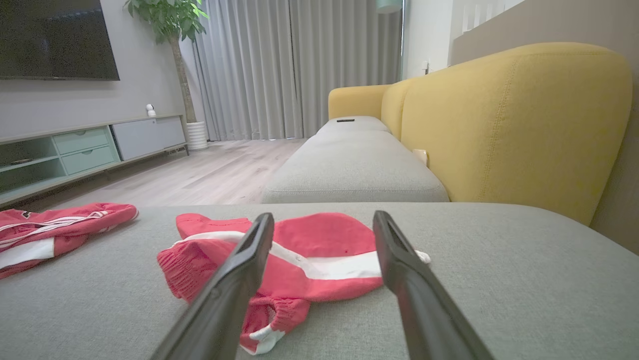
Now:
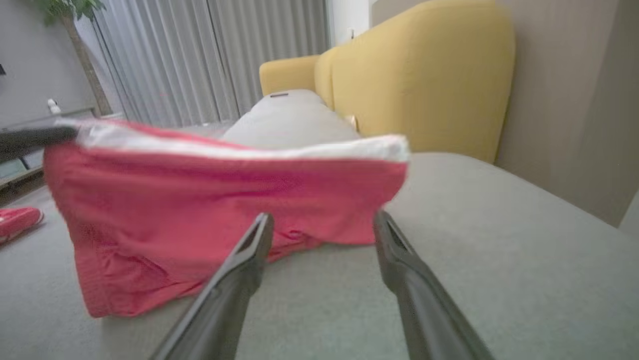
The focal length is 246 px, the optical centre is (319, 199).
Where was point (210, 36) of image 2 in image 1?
[289, 61]
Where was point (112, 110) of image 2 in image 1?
[196, 119]
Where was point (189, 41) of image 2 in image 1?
[270, 65]
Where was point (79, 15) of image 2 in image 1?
[184, 36]
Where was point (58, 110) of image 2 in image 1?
[153, 114]
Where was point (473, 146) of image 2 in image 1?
[568, 203]
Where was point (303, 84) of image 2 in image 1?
[370, 111]
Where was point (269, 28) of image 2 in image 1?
[343, 57]
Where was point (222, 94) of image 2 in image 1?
[290, 114]
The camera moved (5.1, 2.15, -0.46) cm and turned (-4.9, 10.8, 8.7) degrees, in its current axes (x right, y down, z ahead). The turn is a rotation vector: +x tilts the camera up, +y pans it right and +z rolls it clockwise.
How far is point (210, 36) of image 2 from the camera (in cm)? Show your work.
Same point in image 1: (289, 61)
Lens distortion: small
Corrected for the turn = (289, 61) rotated by (4.9, -10.8, -8.7) degrees = (212, 34)
Shift in x = 212 - 210 = 2 px, too small to triangulate
Estimated depth: about 323.5 cm
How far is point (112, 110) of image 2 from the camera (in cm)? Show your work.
Same point in image 1: (196, 119)
Lens distortion: too large to triangulate
Estimated depth: about 309.2 cm
